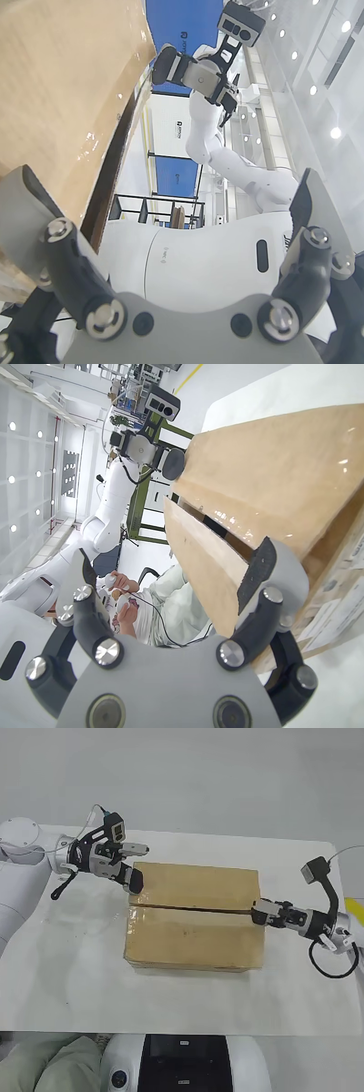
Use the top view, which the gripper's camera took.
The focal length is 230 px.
I want to know how far the spot at pixel (349, 61) is from the box at (118, 46). A rough figure will do. Write numbers in words.

five hundred forty-four centimetres

What is the direct line distance between the spot at pixel (346, 112) and the spot at pixel (164, 107)? A rough figure will do. Write numbers in words.

three hundred fifty-six centimetres

What distance separates the box at (118, 46) from the camera? A rough figure will do. Write numbers in words.

twenty-three centimetres

How far is the spot at pixel (346, 112) from where the picture was taken? A rough figure will do. Write numbers in words.

four hundred seventeen centimetres

Checking: how far is the spot at pixel (360, 90) from my camera right now? A rough figure will do. Write numbers in words.

three hundred eighty-three centimetres

Which one's nearer, the spot at pixel (267, 116) or the spot at pixel (347, 7)?

the spot at pixel (347, 7)

What's the range from the camera to the spot at pixel (164, 107)? A rough figure will do. Write numbers in words.

three hundred sixty-six centimetres

